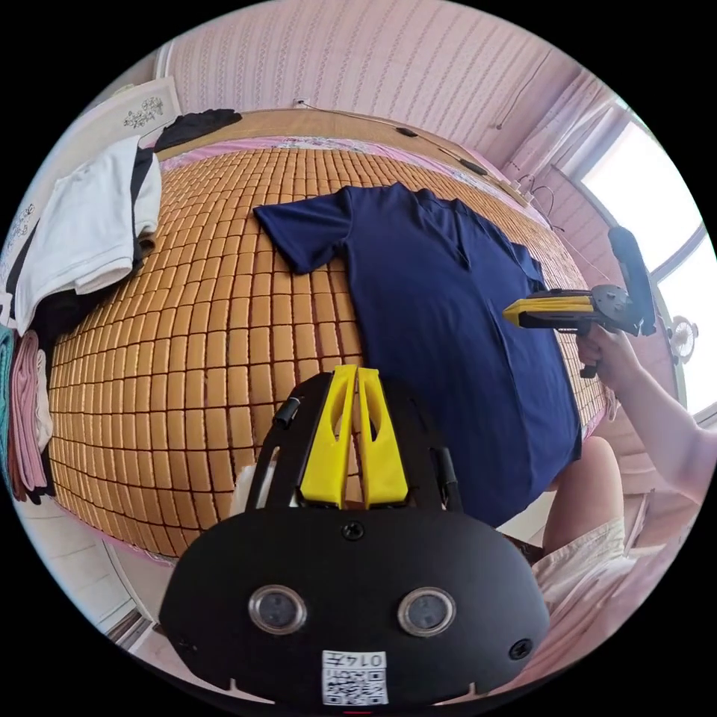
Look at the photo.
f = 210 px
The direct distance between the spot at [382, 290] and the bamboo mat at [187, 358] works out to 23 cm.
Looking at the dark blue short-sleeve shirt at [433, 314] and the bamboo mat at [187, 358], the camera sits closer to the bamboo mat.
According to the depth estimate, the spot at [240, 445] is 16 cm from the camera.
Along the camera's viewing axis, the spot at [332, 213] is 28 cm out.
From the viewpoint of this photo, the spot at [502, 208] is 52 cm away.
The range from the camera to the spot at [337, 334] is 22 cm.
